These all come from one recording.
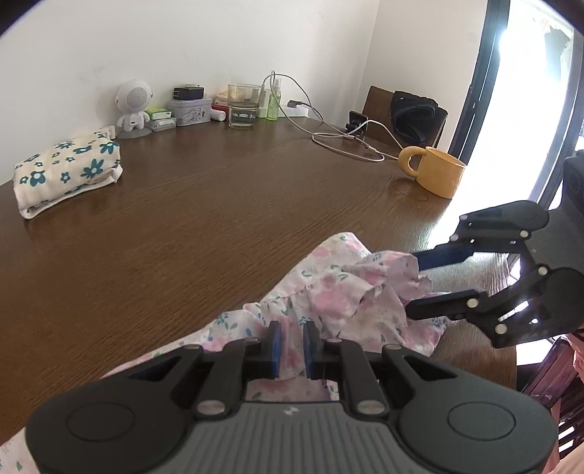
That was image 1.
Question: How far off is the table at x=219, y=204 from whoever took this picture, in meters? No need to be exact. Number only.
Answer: 0.29

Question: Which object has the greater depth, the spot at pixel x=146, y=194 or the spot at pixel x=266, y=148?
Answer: spot at pixel x=266, y=148

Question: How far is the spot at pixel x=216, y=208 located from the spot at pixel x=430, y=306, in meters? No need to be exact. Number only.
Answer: 0.23

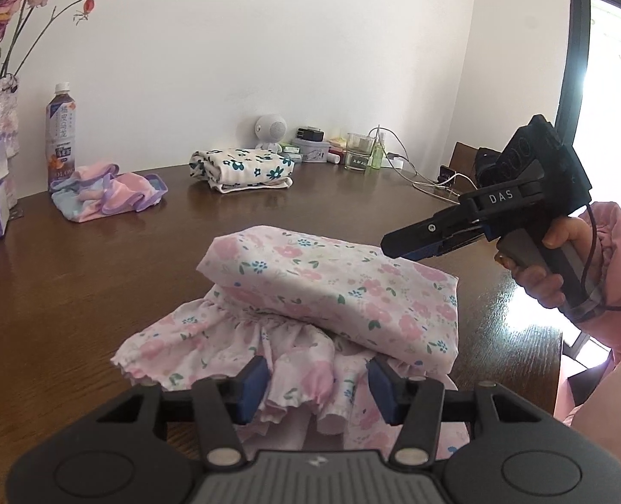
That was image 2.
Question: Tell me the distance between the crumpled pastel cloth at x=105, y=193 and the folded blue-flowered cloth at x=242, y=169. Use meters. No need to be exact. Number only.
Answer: 0.23

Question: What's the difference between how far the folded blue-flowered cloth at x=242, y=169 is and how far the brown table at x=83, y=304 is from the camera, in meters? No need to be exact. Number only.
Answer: 0.31

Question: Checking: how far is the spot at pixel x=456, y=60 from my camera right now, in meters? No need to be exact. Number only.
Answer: 1.40

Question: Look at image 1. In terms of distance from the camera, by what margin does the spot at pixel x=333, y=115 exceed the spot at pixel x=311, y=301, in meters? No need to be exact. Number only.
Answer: 1.03

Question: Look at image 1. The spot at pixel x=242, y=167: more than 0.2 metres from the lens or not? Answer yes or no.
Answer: yes

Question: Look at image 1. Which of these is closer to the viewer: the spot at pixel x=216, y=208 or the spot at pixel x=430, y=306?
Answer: spot at pixel x=430, y=306

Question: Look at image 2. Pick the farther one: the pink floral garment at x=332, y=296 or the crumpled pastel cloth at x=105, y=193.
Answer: crumpled pastel cloth

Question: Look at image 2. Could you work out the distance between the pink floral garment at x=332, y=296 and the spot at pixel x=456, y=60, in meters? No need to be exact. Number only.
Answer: 1.84

